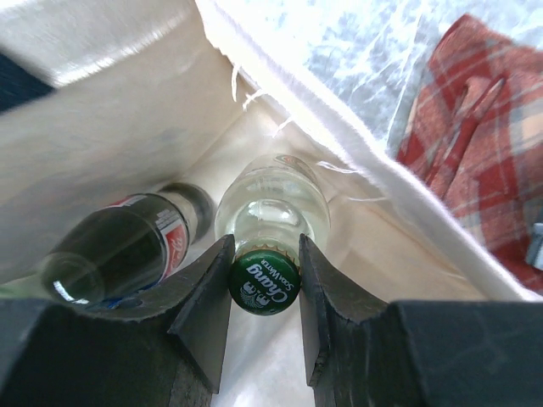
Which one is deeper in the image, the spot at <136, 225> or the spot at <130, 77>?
spot at <136, 225>

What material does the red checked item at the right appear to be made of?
Woven fabric

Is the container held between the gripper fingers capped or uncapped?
It is capped.

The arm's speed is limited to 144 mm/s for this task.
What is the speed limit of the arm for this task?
144 mm/s

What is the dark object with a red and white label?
It is a bottle.

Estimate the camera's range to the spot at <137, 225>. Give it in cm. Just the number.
18.1

